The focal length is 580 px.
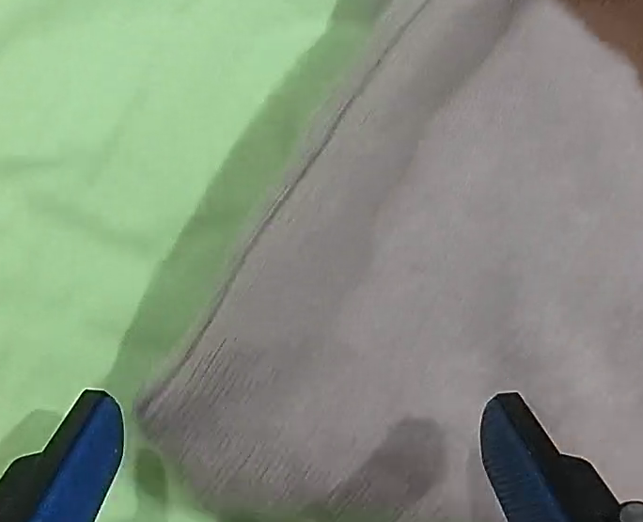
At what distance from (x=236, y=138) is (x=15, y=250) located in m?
0.07

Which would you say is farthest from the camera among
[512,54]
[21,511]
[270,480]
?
[512,54]

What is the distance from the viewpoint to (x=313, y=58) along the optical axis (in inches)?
6.96

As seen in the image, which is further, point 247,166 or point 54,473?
point 247,166

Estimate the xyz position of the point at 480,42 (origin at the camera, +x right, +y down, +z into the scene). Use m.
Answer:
(0.053, -0.072, 0.178)

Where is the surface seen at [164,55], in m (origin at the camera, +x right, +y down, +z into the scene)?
(-0.046, -0.060, 0.159)

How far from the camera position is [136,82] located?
6.09 inches

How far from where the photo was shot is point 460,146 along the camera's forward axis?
0.17 metres

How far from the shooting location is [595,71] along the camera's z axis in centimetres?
20.1

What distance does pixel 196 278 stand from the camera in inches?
6.04

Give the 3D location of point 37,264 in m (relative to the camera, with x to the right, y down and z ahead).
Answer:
(-0.074, 0.001, 0.138)

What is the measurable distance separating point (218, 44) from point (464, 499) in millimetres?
152

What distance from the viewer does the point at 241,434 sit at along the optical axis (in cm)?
13.6

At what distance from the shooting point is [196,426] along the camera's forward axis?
0.13 meters

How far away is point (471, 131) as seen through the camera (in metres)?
0.17

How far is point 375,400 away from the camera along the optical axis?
0.15 metres

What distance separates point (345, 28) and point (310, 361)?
0.11 meters

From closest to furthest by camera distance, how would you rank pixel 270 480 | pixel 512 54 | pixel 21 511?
1. pixel 21 511
2. pixel 270 480
3. pixel 512 54

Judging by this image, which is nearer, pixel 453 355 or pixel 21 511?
pixel 21 511

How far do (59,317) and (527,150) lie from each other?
0.493ft

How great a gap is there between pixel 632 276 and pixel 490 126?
0.248 ft
